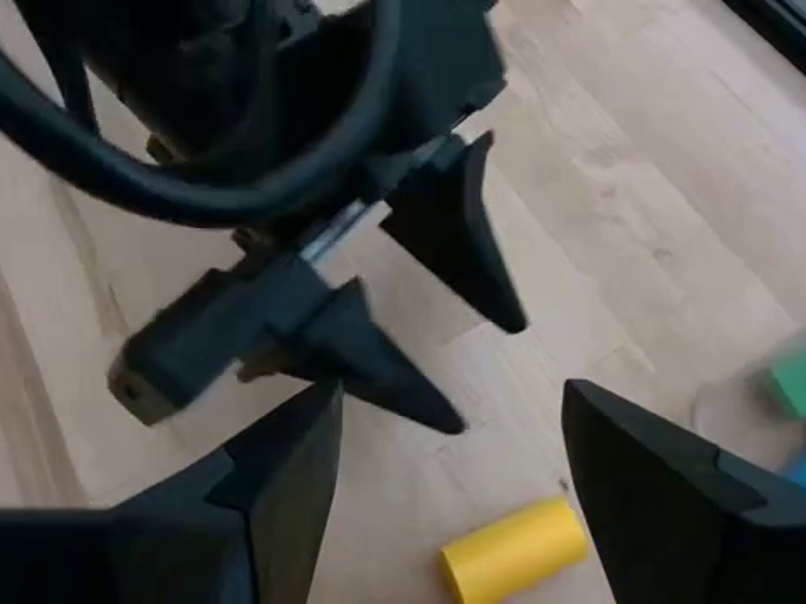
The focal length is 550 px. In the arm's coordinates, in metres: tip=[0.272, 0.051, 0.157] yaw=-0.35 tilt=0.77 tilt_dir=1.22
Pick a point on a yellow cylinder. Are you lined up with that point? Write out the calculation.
Yellow cylinder: pixel (519, 551)
Spot straight below the gripper: (423, 482)
Error right in the image ≈ 0.040 m
Error up in the image ≈ -0.030 m
Image right, in the arm's axes = (cos(yaw), sin(yaw)) = (cos(-0.35), sin(-0.35)) = (0.939, -0.343)
Image up, in the arm's axes = (-sin(yaw), cos(yaw)) = (0.343, 0.939)
Move = error right × image right + error up × image up = 0.040 × (0.939, -0.343) + (-0.030) × (0.343, 0.939) = (0.027, -0.042) m
Target = tip + move = (0.272, 0.051) + (0.027, -0.042) = (0.299, 0.009) m
Distance to move = √(0.027² + (-0.042)²) = 0.050 m
Lined up (within 0.02 m)? 0.050 ≥ 0.02, so no
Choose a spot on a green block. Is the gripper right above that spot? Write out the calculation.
Green block: pixel (803, 385)
Spot straight below the gripper: (423, 482)
Error right in the image ≈ 0.192 m
Error up in the image ≈ 0.047 m
Image right, in the arm's axes = (cos(yaw), sin(yaw)) = (cos(-0.35), sin(-0.35)) = (0.939, -0.343)
Image up, in the arm's axes = (-sin(yaw), cos(yaw)) = (0.343, 0.939)
Move = error right × image right + error up × image up = 0.192 × (0.939, -0.343) + 0.047 × (0.343, 0.939) = (0.196, -0.022) m
Target = tip + move = (0.272, 0.051) + (0.196, -0.022) = (0.468, 0.029) m
Distance to move = √(0.196² + (-0.022)²) = 0.197 m
Lined up (within 0.02 m)? 0.197 ≥ 0.02, so no
